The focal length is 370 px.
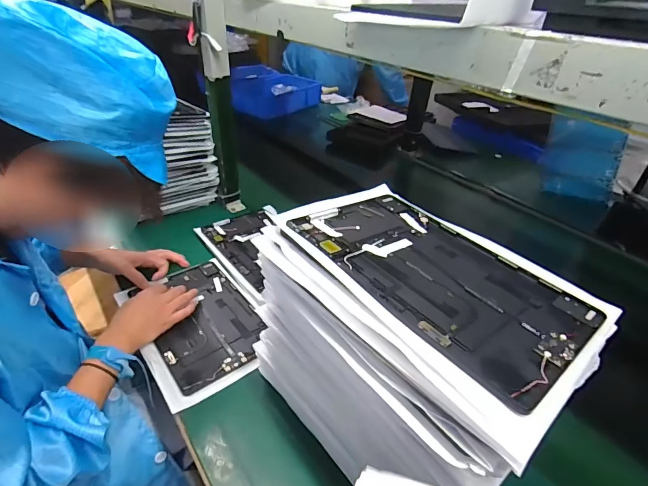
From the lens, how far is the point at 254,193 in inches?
41.20

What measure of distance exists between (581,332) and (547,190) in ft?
3.22

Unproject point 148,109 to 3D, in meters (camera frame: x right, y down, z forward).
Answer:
(-0.204, -0.156, 0.429)

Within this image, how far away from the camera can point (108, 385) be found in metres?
0.52

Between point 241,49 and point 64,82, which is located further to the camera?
point 241,49

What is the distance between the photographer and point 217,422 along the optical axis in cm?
52.5

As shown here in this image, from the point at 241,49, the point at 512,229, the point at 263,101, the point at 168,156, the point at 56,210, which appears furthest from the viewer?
the point at 241,49

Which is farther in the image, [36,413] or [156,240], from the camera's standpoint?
[156,240]

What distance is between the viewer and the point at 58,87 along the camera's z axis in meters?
0.37

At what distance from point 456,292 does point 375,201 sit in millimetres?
169

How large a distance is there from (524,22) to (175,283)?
659 millimetres

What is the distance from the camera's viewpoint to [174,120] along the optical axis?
2.704ft

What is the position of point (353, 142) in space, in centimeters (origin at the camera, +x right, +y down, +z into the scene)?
(11.5, -39.3, 146.5)

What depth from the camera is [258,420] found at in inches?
21.11

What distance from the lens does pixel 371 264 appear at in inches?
13.81

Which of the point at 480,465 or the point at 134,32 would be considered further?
the point at 134,32

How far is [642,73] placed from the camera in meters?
0.28

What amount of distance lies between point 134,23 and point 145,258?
2250mm

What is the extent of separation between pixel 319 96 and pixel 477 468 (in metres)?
1.80

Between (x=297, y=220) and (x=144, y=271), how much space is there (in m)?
0.45

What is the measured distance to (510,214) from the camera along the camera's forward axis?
1131 mm

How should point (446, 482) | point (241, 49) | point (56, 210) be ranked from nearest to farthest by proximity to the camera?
point (446, 482)
point (56, 210)
point (241, 49)

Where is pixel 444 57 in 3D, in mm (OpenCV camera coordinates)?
(127, -197, 401)
